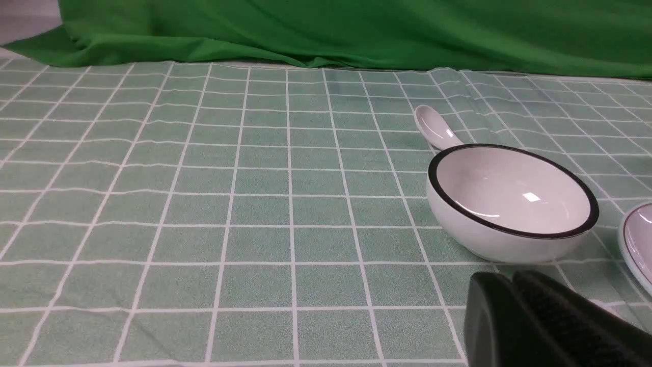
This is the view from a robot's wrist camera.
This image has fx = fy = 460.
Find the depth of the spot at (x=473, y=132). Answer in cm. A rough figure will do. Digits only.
50
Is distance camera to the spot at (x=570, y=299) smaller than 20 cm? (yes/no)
yes
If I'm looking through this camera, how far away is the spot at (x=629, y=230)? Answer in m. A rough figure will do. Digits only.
0.34
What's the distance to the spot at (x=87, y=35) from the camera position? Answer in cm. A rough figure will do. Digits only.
59
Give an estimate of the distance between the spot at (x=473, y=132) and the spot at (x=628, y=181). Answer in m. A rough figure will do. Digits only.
0.15
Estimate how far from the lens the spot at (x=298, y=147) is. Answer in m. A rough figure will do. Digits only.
0.45
